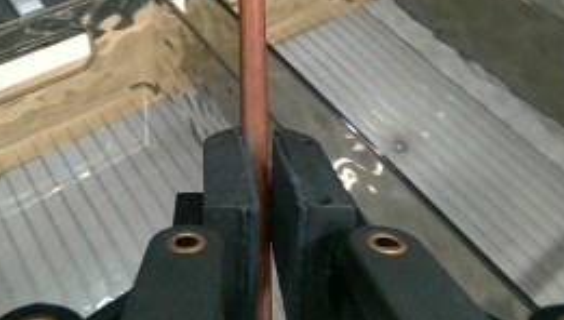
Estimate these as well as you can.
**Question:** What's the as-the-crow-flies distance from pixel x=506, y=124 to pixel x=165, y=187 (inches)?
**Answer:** 8.7 inches

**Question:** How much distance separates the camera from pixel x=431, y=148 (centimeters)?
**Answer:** 29.7 centimeters

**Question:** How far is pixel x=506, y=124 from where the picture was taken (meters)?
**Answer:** 0.320 meters

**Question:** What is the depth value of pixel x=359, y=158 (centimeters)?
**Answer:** 20.0 centimeters

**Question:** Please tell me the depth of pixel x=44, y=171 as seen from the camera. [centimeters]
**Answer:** 23.5 centimeters

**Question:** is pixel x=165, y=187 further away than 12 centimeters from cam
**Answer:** yes

